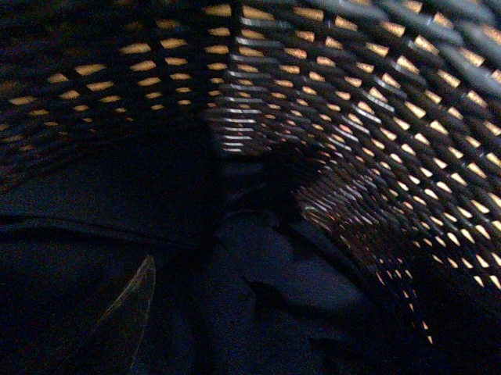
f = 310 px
The approach depth from the fingertips to the woven basket @ (351, 101) is about 56 millimetres.
To bring the tool in line with the woven basket @ (351, 101), nudge it right.
To bring the fingertips to the dark navy clothes @ (258, 266), the gripper must move 3 millimetres to the left, 62 millimetres down and 63 millimetres forward.
Aligning the fingers with the woven basket @ (351, 101), as seen in the wrist camera, takes a vertical move of 37 millimetres up.
